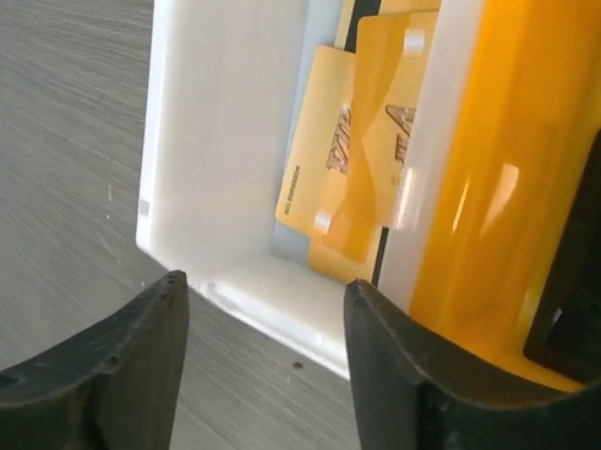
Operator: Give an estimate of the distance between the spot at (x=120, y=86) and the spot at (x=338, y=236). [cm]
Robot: 18.9
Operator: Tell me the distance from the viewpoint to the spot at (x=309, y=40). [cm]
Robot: 24.1
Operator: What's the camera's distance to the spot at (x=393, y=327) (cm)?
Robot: 10.1
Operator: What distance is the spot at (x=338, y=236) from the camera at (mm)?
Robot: 243
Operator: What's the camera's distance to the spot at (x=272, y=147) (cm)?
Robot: 25.0
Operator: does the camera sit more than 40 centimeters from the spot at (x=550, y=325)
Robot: no
